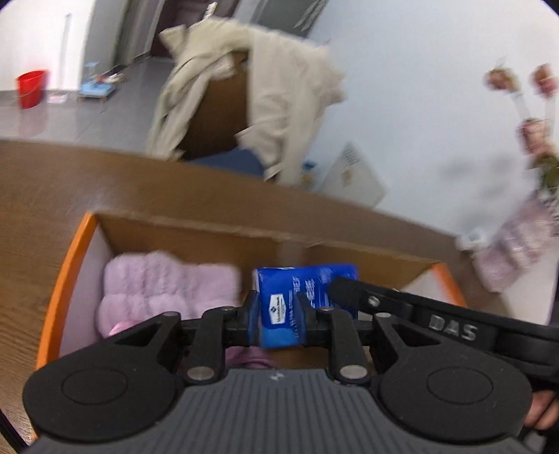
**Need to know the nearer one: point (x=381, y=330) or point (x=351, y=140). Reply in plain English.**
Point (x=381, y=330) is closer.

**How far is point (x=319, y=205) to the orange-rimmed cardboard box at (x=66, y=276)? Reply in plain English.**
Approximately 13.1 in.

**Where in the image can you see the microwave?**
I can't answer that: there isn't a microwave in the photo.

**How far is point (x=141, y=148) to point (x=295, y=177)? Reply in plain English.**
Estimated: 47.5 in.

